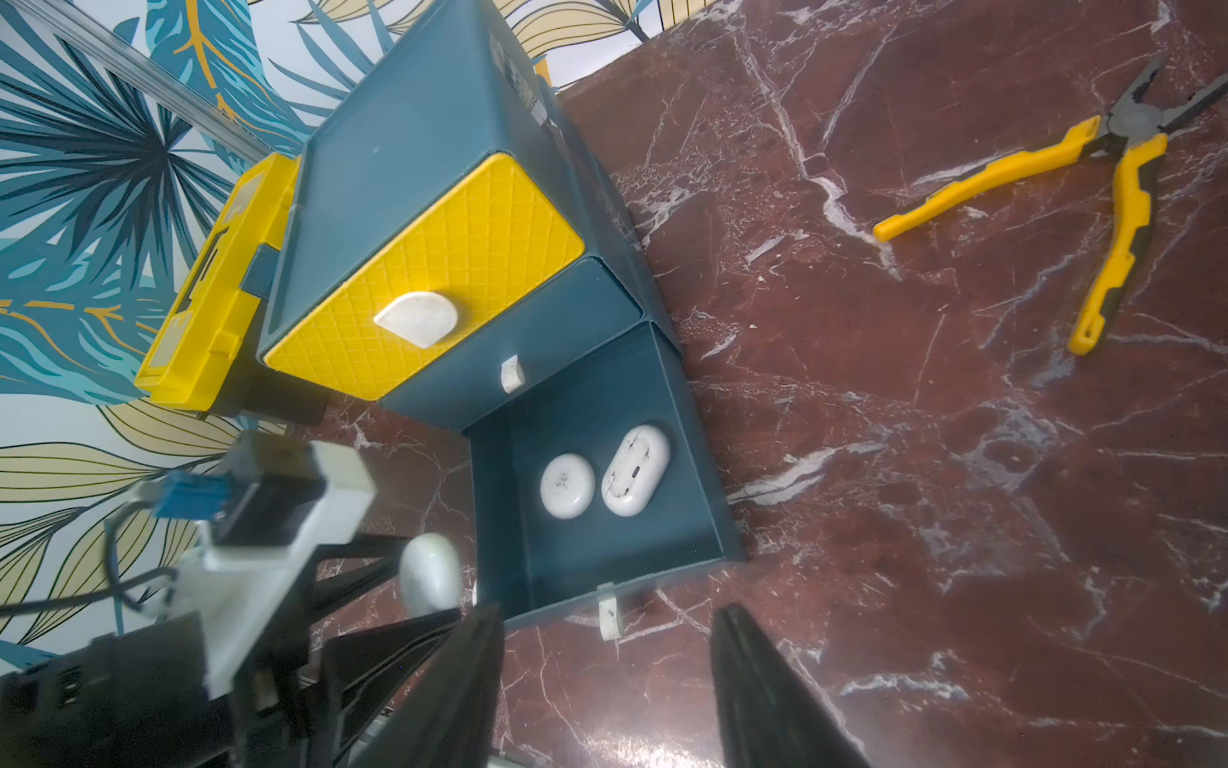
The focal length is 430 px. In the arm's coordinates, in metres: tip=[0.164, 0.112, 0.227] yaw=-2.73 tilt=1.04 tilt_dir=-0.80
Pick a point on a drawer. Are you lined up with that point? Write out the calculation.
Drawer: pixel (582, 308)
Spot straight below the gripper: (790, 622)
Error right in the image: about -0.073 m
Error up in the image: about 0.165 m
Image right, in the arm's axes = (cos(yaw), sin(yaw)) = (cos(-2.73), sin(-2.73)) = (-0.916, -0.400)
Image up, in the arm's axes = (-sin(yaw), cos(yaw)) = (0.400, -0.916)
Move = error right * image right + error up * image up = -0.073 * (-0.916, -0.400) + 0.165 * (0.400, -0.916) = (0.133, -0.122) m
Target = tip + move = (0.164, 0.112) + (0.133, -0.122) = (0.297, -0.010) m
Length of the move = sqrt(0.133^2 + (-0.122)^2) = 0.180 m
Lined up (within 0.02 m)? 0.180 >= 0.02, so no
